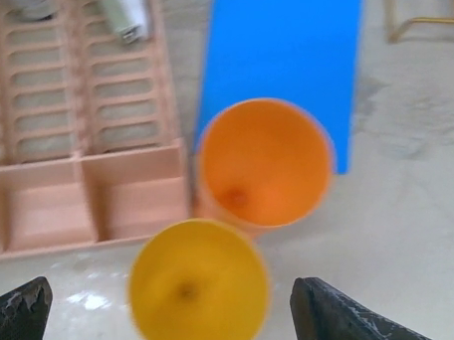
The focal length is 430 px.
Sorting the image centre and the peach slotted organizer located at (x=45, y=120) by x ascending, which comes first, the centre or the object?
the object

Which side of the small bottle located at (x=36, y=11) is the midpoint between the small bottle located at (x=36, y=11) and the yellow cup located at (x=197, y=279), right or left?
right

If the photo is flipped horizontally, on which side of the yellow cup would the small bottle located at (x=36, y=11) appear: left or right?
right

